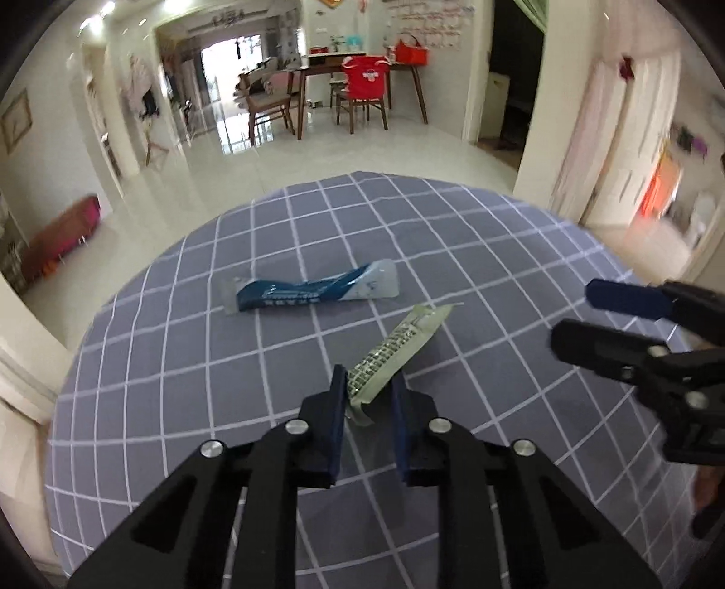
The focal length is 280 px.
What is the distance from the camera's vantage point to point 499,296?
15.9cm

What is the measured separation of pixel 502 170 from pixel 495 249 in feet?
7.262

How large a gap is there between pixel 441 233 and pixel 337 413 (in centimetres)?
15.5

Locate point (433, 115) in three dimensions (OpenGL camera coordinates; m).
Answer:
(0.736, 1.986, -2.402)

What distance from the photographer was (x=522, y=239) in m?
0.195

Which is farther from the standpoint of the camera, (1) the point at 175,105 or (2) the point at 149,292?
(1) the point at 175,105

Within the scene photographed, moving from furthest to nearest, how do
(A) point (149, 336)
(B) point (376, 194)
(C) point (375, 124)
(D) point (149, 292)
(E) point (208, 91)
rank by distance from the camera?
(E) point (208, 91) → (C) point (375, 124) → (B) point (376, 194) → (D) point (149, 292) → (A) point (149, 336)

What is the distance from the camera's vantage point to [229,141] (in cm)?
252.0

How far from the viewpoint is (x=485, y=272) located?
17.1 cm

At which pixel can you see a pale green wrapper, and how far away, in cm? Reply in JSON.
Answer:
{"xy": [399, 345], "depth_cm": 12.1}

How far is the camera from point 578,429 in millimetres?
103

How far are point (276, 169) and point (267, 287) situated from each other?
2.068 metres

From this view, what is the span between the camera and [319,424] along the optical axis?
0.260 ft

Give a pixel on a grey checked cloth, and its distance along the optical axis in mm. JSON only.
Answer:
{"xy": [181, 363], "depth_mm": 132}

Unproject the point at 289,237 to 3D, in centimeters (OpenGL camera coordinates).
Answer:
(-5.5, 4.8, -19.5)

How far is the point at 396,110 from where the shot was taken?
2.883m

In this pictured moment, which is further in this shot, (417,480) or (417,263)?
(417,263)

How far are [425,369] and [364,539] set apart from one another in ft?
0.281

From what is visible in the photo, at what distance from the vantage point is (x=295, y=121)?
232.4cm
